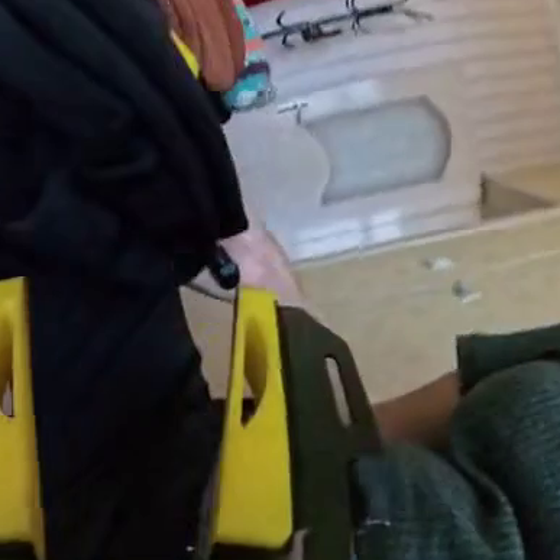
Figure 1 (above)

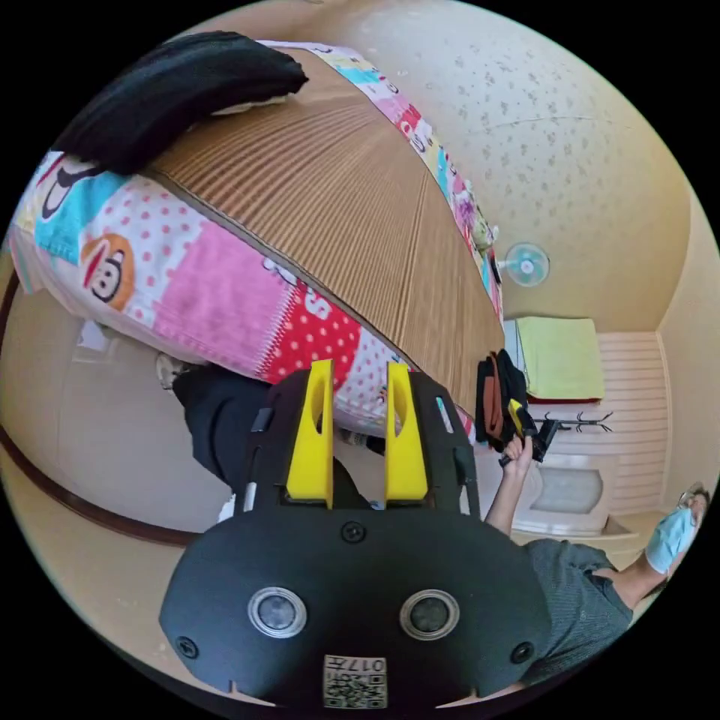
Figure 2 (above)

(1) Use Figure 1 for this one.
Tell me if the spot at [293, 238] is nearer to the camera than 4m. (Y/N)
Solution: Y
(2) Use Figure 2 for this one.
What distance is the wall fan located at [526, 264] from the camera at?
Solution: Roughly 1.10m.
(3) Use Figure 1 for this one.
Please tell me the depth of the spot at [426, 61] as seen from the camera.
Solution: 1.91m from the camera.
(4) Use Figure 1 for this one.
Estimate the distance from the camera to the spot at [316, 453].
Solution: It's roughly 0.08m from the lens.
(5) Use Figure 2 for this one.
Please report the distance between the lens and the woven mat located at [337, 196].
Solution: 0.26m.
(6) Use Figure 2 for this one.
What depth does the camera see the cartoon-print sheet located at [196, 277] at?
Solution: Roughly 0.13m.
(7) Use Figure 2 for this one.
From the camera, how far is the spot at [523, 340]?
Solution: Maybe 1.71m.
